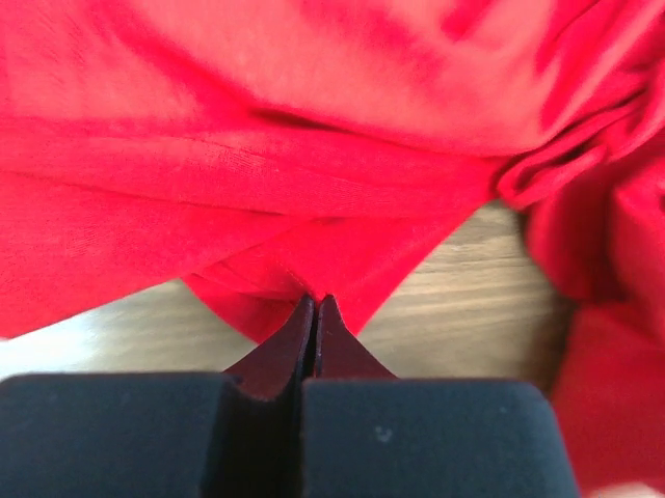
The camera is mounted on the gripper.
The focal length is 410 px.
Checking: how far is pixel x=122, y=342 from my camera right now? [centimeters] Round it. Number only.
15

Estimate depth: pixel x=612, y=308. [centimeters] Round it. Number only.
19

Please tell me the depth of pixel x=168, y=298 as seen from the camera. [centimeters] Round it. Number only.
15

From the camera's point of view, how much farther is pixel x=616, y=37 than pixel x=111, y=407? [centimeters] Round it. Number only.
11

Depth to pixel x=87, y=160, please. [centimeters] Round it. Number only.
12

For this image, determine the depth of pixel x=510, y=25. [centimeters] Round it. Number only.
14

Distance between pixel x=168, y=298 and pixel x=111, y=407 please
[centimeters] Round it. Number only.
13

